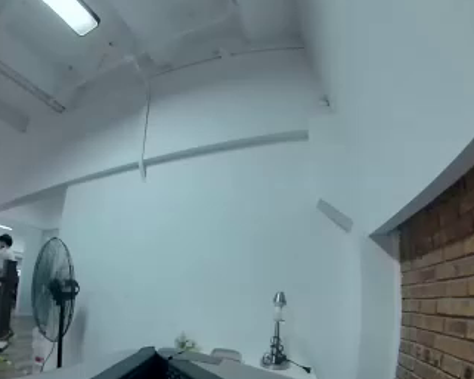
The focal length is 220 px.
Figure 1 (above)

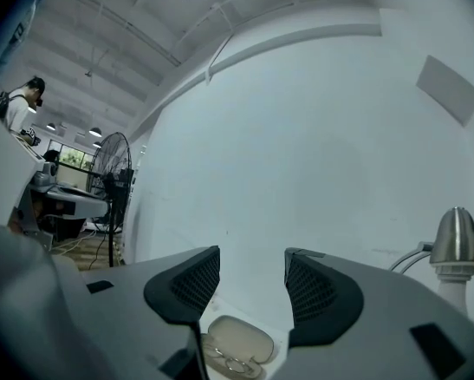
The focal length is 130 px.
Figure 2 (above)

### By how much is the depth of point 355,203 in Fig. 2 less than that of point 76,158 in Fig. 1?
1.69 m

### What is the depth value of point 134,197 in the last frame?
~1.26 m

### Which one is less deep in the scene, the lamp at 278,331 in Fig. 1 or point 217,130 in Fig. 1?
the lamp at 278,331 in Fig. 1

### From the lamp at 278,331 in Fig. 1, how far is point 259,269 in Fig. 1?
~0.35 m

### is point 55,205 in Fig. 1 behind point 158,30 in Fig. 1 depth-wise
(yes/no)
yes

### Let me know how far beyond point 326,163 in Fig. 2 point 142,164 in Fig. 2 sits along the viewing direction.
~1.03 m

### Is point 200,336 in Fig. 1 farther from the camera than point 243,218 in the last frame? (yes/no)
yes

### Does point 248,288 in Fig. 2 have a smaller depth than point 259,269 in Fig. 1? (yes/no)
yes

